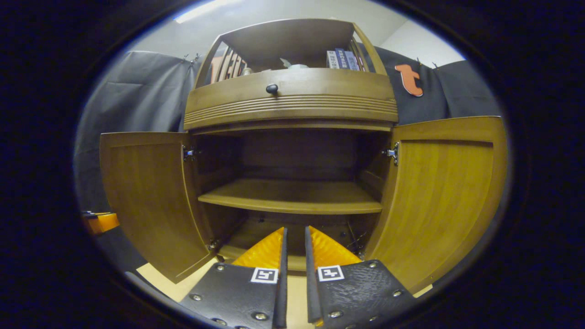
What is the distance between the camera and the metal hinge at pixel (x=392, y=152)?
8.3 centimetres

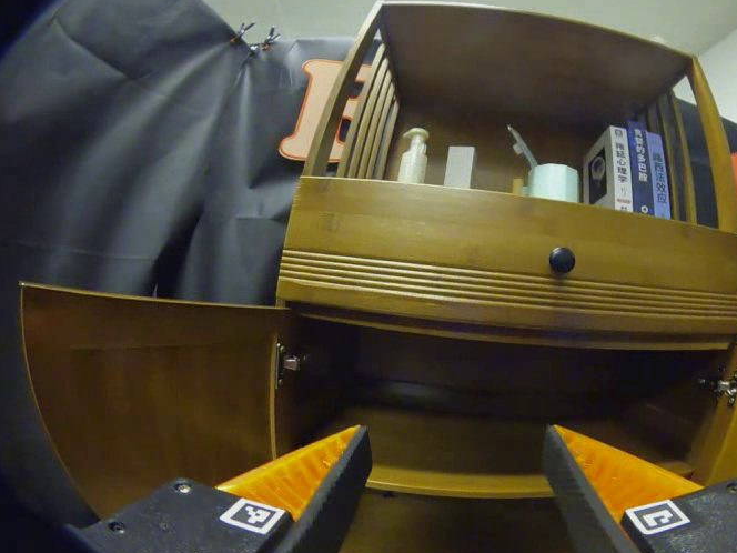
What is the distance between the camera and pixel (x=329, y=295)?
26.0 centimetres

